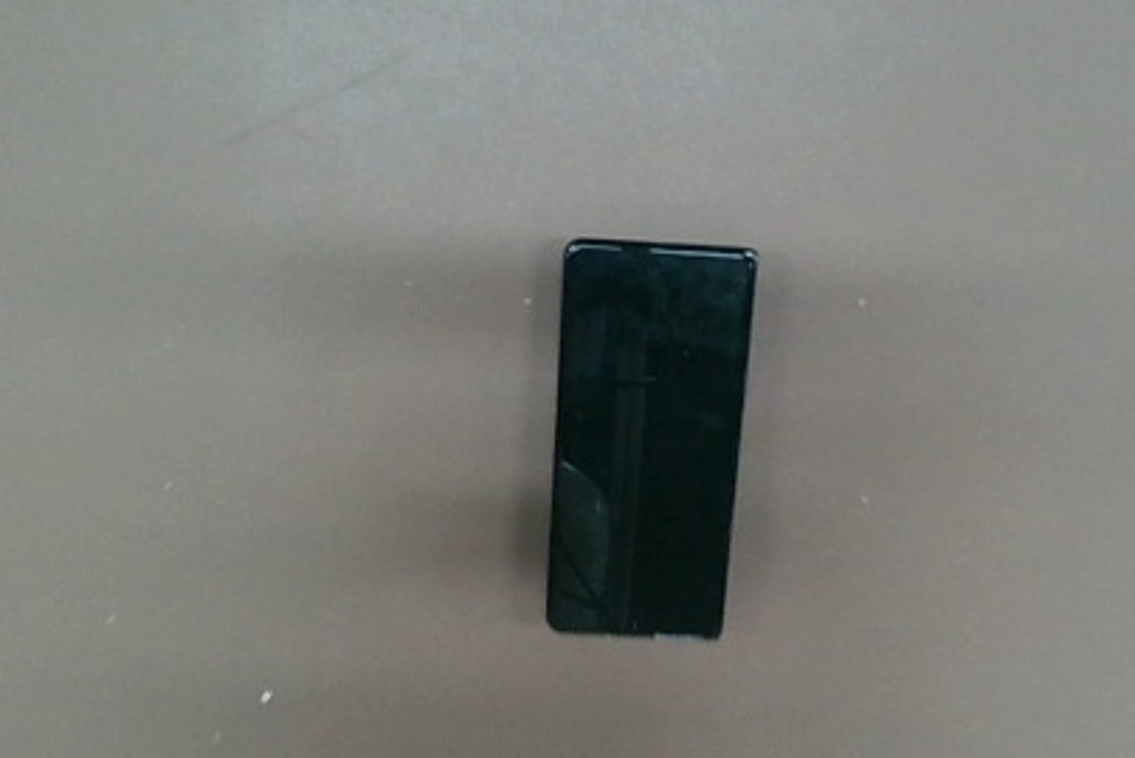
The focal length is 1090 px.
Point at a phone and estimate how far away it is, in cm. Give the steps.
Pixel: (654, 440)
Edges: (639, 634), (661, 243)
Span in pixels = sqrt((661 - 639)^2 + (634 - 243)^2) = 392 px
Real span ≈ 15.5 cm
Depth = focal length * real span / span in pixels = 1090 * 15.5 / 392 = 43.1 cm
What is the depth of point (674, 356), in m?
0.407
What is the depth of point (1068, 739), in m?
0.476
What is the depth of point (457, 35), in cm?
38.4
